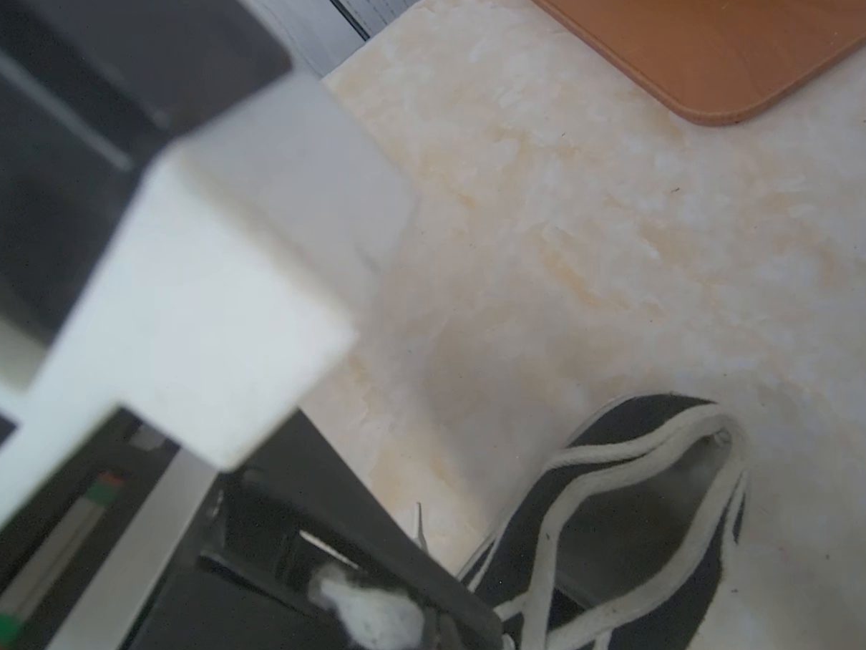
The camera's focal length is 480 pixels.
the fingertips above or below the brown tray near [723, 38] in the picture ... Below
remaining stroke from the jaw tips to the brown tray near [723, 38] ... 0.288 m
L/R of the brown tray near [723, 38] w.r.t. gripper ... Right
